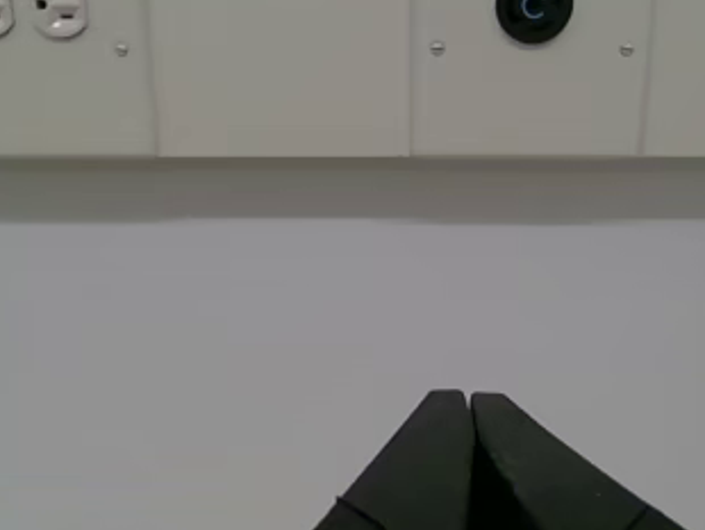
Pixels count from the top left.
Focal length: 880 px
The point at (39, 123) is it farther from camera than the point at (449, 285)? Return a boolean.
False
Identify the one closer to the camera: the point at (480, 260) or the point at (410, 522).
The point at (410, 522).
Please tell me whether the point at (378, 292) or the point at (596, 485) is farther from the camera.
The point at (378, 292).
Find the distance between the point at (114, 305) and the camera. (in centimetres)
58.3 cm.
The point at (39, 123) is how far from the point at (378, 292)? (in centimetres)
22.6 cm.
